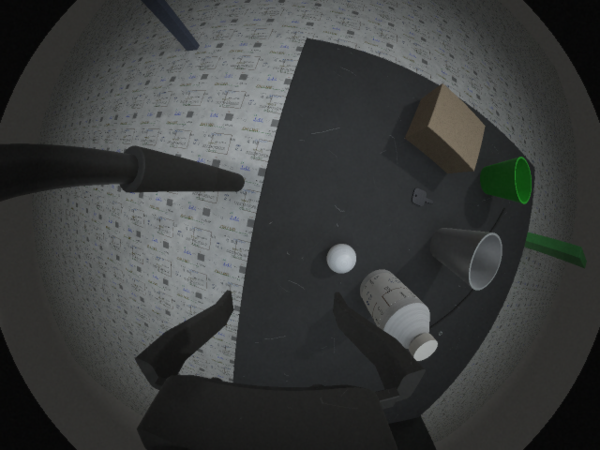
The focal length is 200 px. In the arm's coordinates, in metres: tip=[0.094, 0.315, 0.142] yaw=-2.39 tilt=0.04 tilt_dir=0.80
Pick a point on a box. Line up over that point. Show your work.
Box: pixel (446, 131)
Where the gripper would land: (292, 249)
Error right in the image: about 0.214 m
Error up in the image: about 0.181 m
Image right, in the arm's axes = (cos(yaw), sin(yaw)) = (cos(-2.39), sin(-2.39)) = (-0.731, -0.683)
Image up, in the arm's axes = (-sin(yaw), cos(yaw)) = (0.683, -0.731)
Move = error right * image right + error up * image up = 0.214 * (-0.731, -0.683) + 0.181 * (0.683, -0.731) = (-0.033, -0.278) m
Goal = tip + move = (0.094, 0.315) + (-0.033, -0.278) = (0.061, 0.037) m
Distance to move = sqrt((-0.033)^2 + (-0.278)^2) = 0.280 m
Lined up before moving (within 0.02 m)? 0.280 >= 0.02, so no
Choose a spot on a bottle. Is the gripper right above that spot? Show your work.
Bottle: pixel (398, 312)
Where the gripper would land: (292, 249)
Error right in the image: about 0.125 m
Error up in the image: about -0.045 m
Image right, in the arm's axes = (cos(yaw), sin(yaw)) = (cos(-2.39), sin(-2.39)) = (-0.731, -0.683)
Image up, in the arm's axes = (-sin(yaw), cos(yaw)) = (0.683, -0.731)
Move = error right * image right + error up * image up = 0.125 * (-0.731, -0.683) + (-0.045) * (0.683, -0.731) = (-0.122, -0.052) m
Goal = tip + move = (0.094, 0.315) + (-0.122, -0.052) = (-0.028, 0.263) m
Distance to move = sqrt((-0.122)^2 + (-0.052)^2) = 0.133 m
Lined up (within 0.02 m)? 0.133 >= 0.02, so no
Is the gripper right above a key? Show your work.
Key: pixel (420, 197)
Where the gripper would land: (292, 249)
Error right in the image: about 0.207 m
Error up in the image: about 0.086 m
Image right, in the arm's axes = (cos(yaw), sin(yaw)) = (cos(-2.39), sin(-2.39)) = (-0.731, -0.683)
Image up, in the arm's axes = (-sin(yaw), cos(yaw)) = (0.683, -0.731)
Move = error right * image right + error up * image up = 0.207 * (-0.731, -0.683) + 0.086 * (0.683, -0.731) = (-0.093, -0.204) m
Goal = tip + move = (0.094, 0.315) + (-0.093, -0.204) = (0.001, 0.111) m
Distance to move = sqrt((-0.093)^2 + (-0.204)^2) = 0.224 m
Lined up (within 0.02 m)? 0.224 >= 0.02, so no
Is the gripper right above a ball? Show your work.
Ball: pixel (341, 258)
Where the gripper would land: (292, 249)
Error right in the image: about 0.068 m
Error up in the image: about -0.001 m
Image right, in the arm's axes = (cos(yaw), sin(yaw)) = (cos(-2.39), sin(-2.39)) = (-0.731, -0.683)
Image up, in the arm's axes = (-sin(yaw), cos(yaw)) = (0.683, -0.731)
Move = error right * image right + error up * image up = 0.068 * (-0.731, -0.683) + (-0.001) * (0.683, -0.731) = (-0.050, -0.046) m
Goal = tip + move = (0.094, 0.315) + (-0.050, -0.046) = (0.044, 0.269) m
Distance to move = sqrt((-0.050)^2 + (-0.046)^2) = 0.068 m
Lined up (within 0.02 m)? 0.068 >= 0.02, so no
